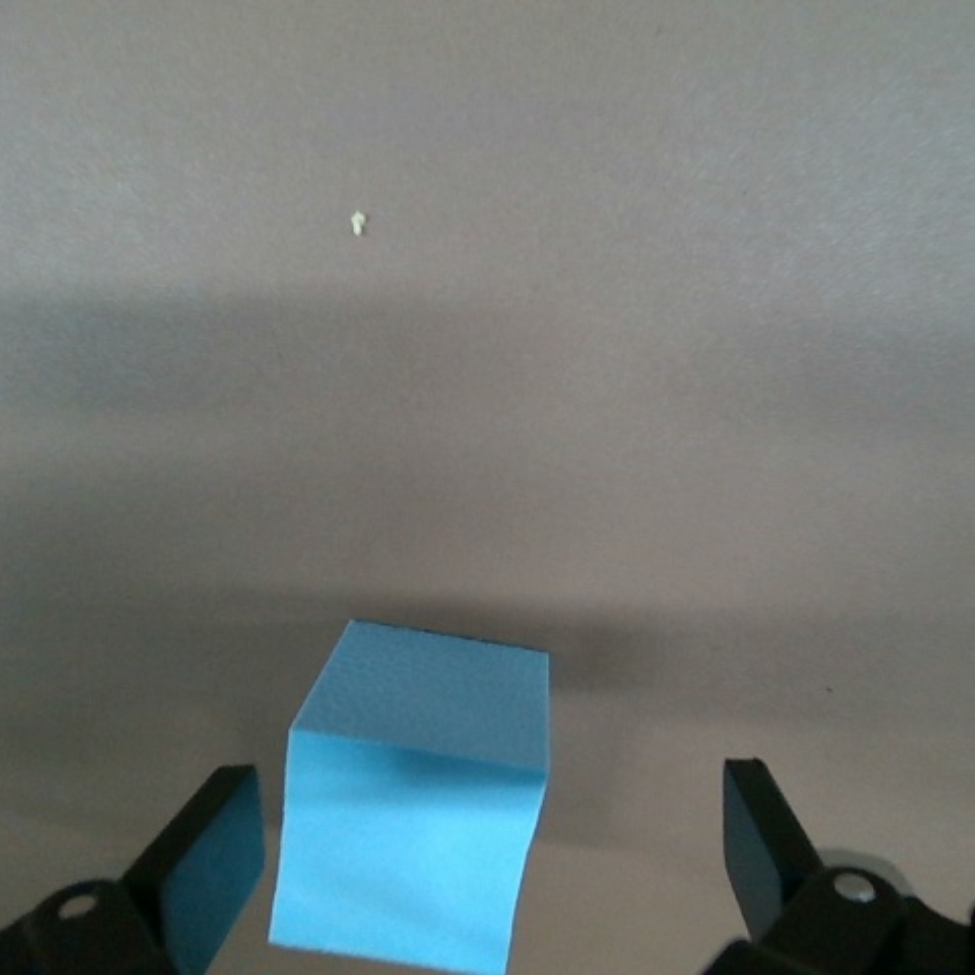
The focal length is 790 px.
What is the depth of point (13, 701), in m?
0.238
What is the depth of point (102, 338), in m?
0.211
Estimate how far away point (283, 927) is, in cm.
17.7
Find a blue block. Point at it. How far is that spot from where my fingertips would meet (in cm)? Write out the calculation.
Where the fingertips would meet: pixel (493, 776), depth ≈ 16.4 cm
Blue block: pixel (415, 811), depth ≈ 17.1 cm
Forward = object depth - fingertip depth = 17.1 - 16.4 = 0.7 cm
Right of the fingertips ≈ -1.8 cm
Down from the fingertips ≈ 1.0 cm
Straight-line distance = √(forward² + right² + down²) = √(0.7² + (-1.8)² + 1.0²) = 2.2 cm
